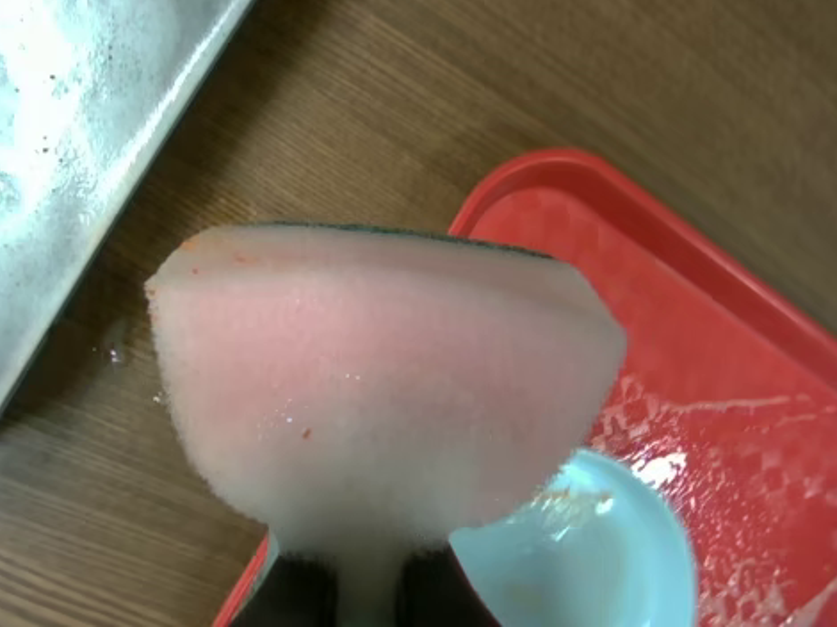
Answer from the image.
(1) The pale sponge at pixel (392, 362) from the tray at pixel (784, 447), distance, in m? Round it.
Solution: The pale sponge at pixel (392, 362) and the tray at pixel (784, 447) are 0.32 m apart.
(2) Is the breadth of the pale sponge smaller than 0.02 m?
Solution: no
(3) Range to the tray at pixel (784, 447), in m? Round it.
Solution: The camera sees the tray at pixel (784, 447) at a depth of 0.30 m.
